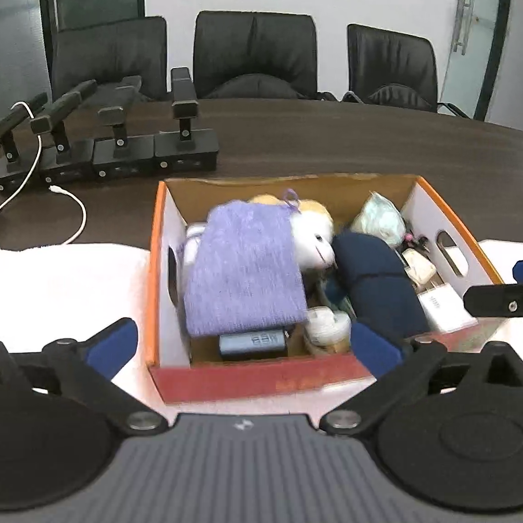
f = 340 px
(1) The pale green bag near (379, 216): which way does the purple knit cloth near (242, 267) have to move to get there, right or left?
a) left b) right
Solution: b) right
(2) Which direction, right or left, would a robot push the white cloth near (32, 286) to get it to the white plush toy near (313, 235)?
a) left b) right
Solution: b) right
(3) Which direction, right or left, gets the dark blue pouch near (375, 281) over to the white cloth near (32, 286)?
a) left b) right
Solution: a) left
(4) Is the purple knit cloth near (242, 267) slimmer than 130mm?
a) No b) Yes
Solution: b) Yes
